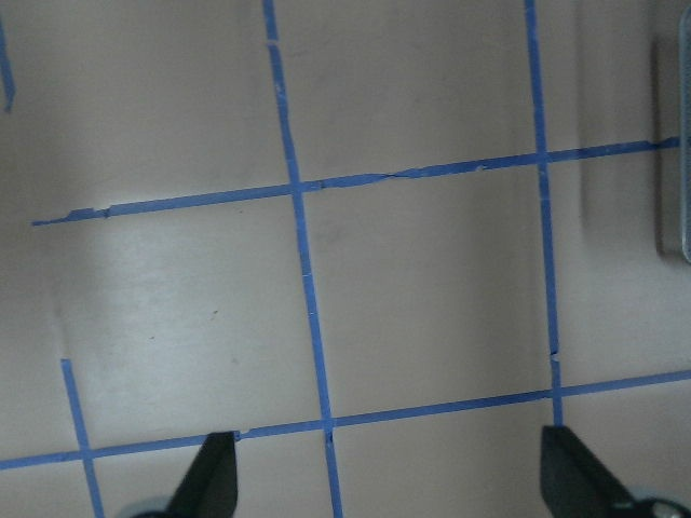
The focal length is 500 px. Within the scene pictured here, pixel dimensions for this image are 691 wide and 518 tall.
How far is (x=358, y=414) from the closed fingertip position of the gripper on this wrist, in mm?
365

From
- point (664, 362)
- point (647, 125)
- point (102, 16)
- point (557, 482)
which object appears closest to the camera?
point (557, 482)

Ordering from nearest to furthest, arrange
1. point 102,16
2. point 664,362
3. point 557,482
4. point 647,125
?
point 557,482
point 102,16
point 647,125
point 664,362

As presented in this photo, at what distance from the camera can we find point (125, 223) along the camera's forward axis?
473 millimetres

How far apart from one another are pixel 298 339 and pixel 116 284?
0.598 ft

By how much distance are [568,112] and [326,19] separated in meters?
0.242

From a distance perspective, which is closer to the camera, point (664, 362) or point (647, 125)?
point (647, 125)

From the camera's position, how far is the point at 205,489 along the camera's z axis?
0.116 meters

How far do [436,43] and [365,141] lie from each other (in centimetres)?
11.0

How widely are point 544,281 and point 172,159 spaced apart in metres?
0.377

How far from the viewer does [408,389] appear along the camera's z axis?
50.9 centimetres

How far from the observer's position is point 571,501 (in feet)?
0.409

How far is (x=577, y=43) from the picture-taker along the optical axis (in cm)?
46.6

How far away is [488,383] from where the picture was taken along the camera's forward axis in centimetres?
51.2

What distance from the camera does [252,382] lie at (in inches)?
19.72

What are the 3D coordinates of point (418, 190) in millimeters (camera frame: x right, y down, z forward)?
(67, -66, 480)

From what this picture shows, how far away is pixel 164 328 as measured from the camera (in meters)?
0.489

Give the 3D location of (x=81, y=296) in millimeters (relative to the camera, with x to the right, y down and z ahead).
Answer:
(-255, 36, 481)

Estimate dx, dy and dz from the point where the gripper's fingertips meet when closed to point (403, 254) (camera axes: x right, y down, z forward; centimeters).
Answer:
(4.2, -6.3, 32.8)

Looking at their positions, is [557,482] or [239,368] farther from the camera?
[239,368]

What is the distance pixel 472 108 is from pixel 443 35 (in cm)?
7.2

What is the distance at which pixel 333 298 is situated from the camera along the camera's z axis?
49.2 centimetres

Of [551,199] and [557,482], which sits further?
[551,199]

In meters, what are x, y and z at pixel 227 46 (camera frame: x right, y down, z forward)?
(-0.109, -0.192, 0.455)

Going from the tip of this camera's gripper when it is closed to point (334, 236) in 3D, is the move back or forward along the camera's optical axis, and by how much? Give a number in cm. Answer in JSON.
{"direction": "forward", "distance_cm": 32.3}

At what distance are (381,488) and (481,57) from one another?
1.439ft

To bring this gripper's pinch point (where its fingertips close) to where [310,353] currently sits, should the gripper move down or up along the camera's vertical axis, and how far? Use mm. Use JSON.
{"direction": "down", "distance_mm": 36}
